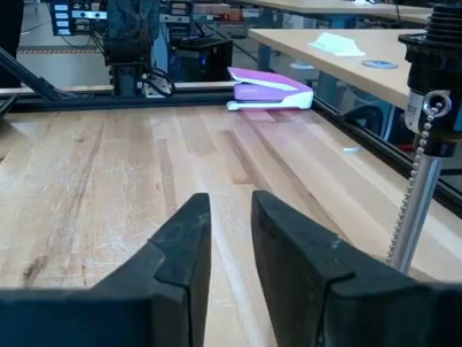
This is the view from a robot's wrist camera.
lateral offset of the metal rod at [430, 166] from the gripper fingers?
About 11.1 cm right.
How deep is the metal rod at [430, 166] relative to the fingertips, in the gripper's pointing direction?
Something like 7.8 cm.
